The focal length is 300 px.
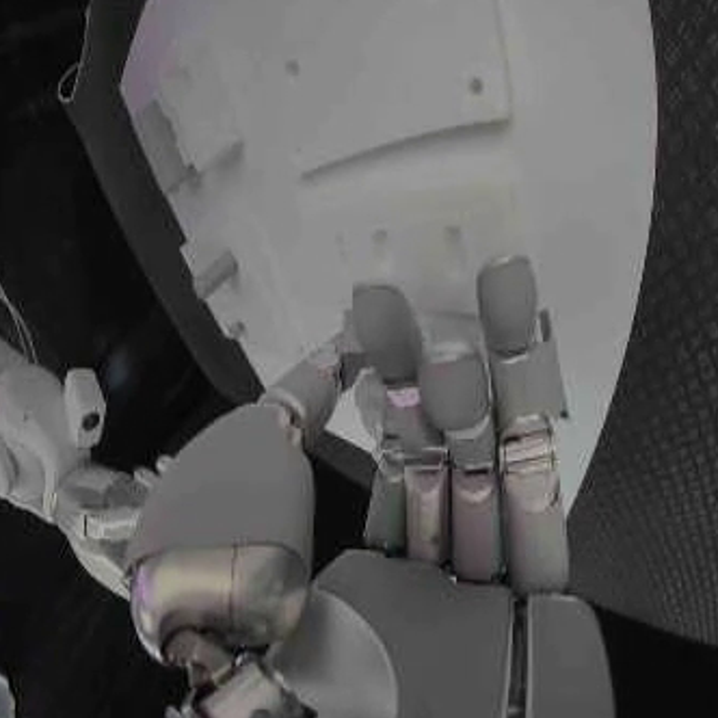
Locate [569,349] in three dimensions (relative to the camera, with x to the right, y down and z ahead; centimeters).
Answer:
(9.7, -0.5, 11.7)

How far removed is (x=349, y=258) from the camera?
0.16 m

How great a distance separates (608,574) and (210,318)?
1.788ft

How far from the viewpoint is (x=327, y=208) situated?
0.500 feet

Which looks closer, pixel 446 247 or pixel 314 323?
pixel 446 247

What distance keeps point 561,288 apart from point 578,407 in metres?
0.06

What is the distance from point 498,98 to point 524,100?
11mm

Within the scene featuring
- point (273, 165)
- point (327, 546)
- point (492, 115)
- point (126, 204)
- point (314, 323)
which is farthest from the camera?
point (327, 546)

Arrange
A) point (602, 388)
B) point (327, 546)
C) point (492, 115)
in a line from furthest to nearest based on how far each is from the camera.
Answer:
point (327, 546) > point (602, 388) > point (492, 115)

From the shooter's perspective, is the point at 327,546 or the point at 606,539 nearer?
the point at 606,539

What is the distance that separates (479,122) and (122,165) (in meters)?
0.46

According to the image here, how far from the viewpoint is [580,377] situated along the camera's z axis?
0.12 meters

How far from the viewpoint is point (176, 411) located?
1363 millimetres

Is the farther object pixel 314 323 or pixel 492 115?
pixel 314 323

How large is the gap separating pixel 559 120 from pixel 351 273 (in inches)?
4.69

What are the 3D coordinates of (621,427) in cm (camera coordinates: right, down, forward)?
(14.1, 2.7, 12.0)

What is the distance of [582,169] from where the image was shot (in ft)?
0.26

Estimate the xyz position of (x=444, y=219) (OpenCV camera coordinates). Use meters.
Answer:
(0.035, -0.046, 0.115)

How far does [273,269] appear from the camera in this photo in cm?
21.8

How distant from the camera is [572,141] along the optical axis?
7.6 cm

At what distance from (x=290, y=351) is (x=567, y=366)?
0.724 ft

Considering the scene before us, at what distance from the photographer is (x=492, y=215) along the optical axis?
103mm

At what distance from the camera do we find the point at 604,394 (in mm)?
115
